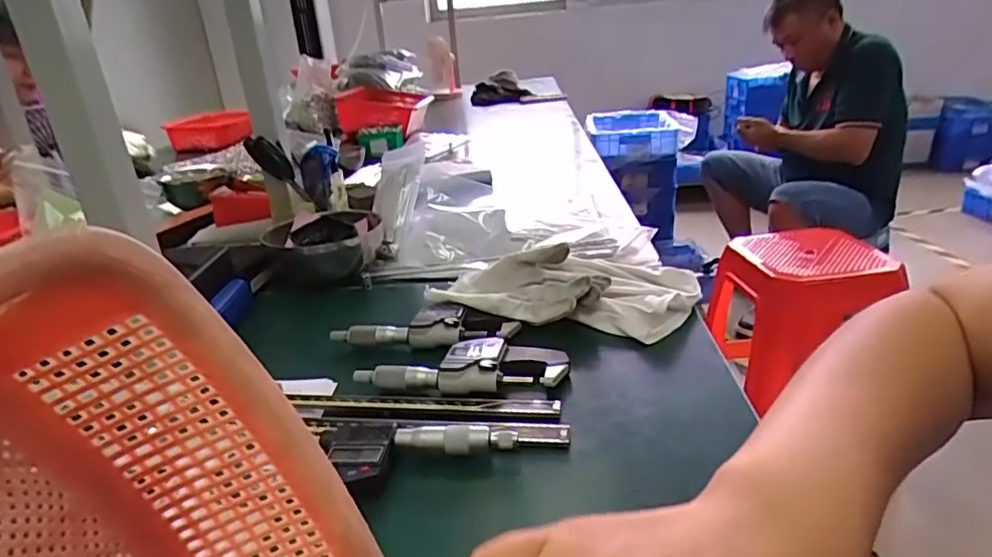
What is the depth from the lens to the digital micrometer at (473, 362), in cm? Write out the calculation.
Edges: (353, 373), (569, 360)
Actual span across the line of sight: about 16.0 cm
Span in the image = sqrt((569 - 353)^2 + (373 - 360)^2) = 216 px
Focal length: about 590 px
Distance = focal length * actual span / span in the image = 590 * 16.0 / 216 = 43.7 cm
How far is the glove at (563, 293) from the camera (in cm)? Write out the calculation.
Edges: (428, 288), (676, 330)
Actual span across the line of sight: about 22.9 cm
Span in the image = sqrt((676 - 428)^2 + (330 - 288)^2) = 252 px
Distance = focal length * actual span / span in the image = 590 * 22.9 / 252 = 53.6 cm
